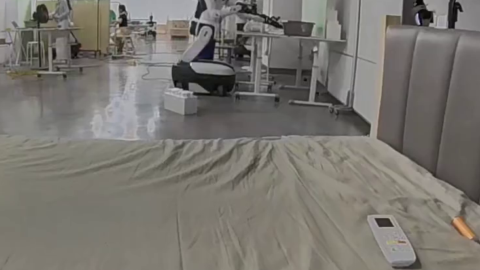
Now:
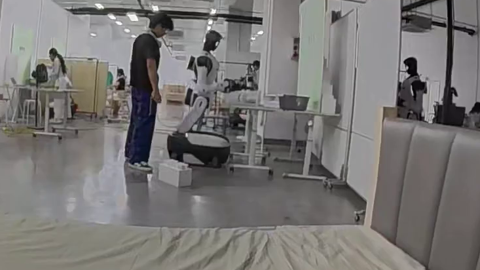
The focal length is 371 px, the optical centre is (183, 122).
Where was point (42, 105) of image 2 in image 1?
[45, 45]
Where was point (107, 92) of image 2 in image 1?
[110, 29]
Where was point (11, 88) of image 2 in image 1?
[13, 32]
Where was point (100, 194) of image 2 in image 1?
[108, 126]
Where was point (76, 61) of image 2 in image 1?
[78, 0]
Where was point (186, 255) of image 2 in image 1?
[189, 162]
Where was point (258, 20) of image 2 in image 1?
out of view
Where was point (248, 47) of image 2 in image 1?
out of view
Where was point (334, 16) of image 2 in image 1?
out of view
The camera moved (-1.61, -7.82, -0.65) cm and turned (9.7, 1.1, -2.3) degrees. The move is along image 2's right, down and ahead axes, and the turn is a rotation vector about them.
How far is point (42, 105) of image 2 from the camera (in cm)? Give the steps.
Same point in image 1: (45, 45)
Lens distortion: too large to triangulate
Depth by eye ≈ 630.7 cm
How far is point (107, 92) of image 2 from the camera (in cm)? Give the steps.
Same point in image 1: (110, 29)
Lens distortion: small
Corrected for the turn = (110, 29) rotated by (-9.7, -1.1, 2.3) degrees = (107, 90)
Disparity in y = 90 − 92 = -2 px, too small to triangulate
Depth by eye ≈ 711.8 cm
